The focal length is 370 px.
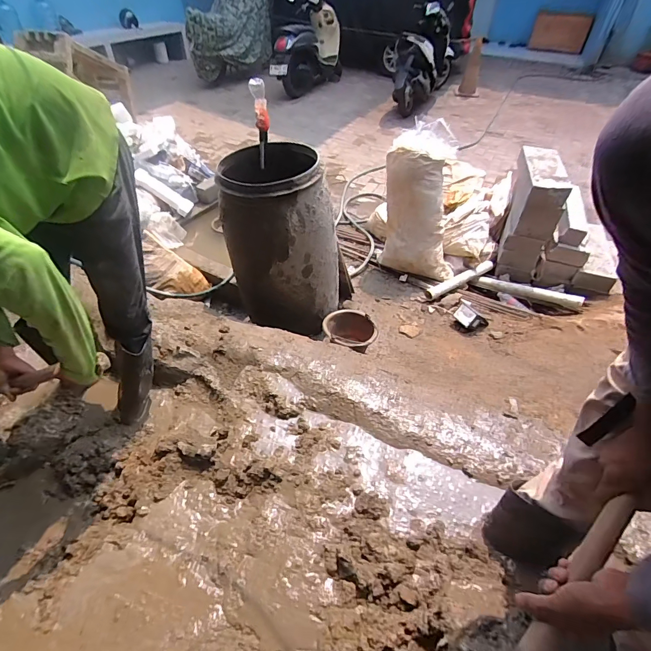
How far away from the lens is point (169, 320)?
4.461 ft

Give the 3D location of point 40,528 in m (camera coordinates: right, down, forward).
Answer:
(-0.800, 0.571, 1.044)

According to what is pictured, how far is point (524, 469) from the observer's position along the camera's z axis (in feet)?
3.172

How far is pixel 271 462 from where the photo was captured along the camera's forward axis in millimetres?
1022

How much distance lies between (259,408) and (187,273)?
1216 mm

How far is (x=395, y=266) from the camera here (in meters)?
2.242

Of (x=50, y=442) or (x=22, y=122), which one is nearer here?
(x=22, y=122)

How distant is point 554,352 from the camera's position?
1.778 meters

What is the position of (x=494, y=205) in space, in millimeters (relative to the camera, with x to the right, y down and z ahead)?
(1070, -759, 2345)

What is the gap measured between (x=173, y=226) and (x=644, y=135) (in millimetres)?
2537

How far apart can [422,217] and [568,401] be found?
1.170m

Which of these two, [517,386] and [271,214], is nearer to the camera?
[271,214]

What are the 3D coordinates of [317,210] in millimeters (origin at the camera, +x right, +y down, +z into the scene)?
(-33, -458, 1482)

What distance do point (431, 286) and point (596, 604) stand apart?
188.3cm

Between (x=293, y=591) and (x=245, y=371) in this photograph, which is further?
(x=245, y=371)

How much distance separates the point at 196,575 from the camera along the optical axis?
849 millimetres

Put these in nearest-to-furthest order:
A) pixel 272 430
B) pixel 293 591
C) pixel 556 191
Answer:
1. pixel 293 591
2. pixel 272 430
3. pixel 556 191

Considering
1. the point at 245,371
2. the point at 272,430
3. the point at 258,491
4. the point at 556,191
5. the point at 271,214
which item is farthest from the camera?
the point at 556,191

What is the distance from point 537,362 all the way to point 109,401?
179.3 cm

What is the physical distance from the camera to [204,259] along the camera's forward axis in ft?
7.454

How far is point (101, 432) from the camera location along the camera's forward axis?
3.977 feet

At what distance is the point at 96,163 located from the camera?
0.818 meters

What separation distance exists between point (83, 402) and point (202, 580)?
0.800 m
